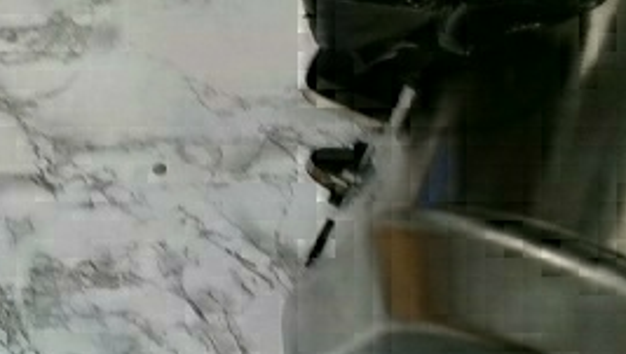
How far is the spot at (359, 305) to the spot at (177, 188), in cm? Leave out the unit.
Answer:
16.4
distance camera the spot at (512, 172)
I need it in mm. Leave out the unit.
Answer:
148
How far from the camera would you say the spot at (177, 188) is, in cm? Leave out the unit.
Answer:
32.0
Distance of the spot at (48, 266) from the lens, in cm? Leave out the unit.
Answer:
29.9
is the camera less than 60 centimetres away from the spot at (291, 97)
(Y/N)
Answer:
Y.
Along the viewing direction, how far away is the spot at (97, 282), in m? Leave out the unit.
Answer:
0.301
